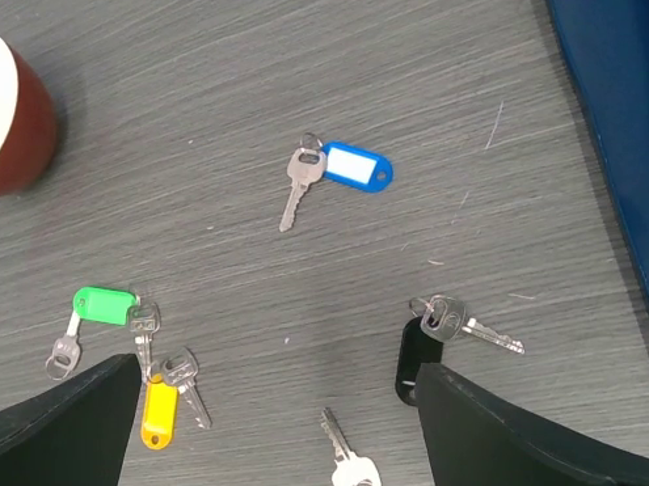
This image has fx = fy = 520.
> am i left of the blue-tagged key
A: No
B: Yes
B
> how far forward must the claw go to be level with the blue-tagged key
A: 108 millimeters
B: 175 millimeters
B
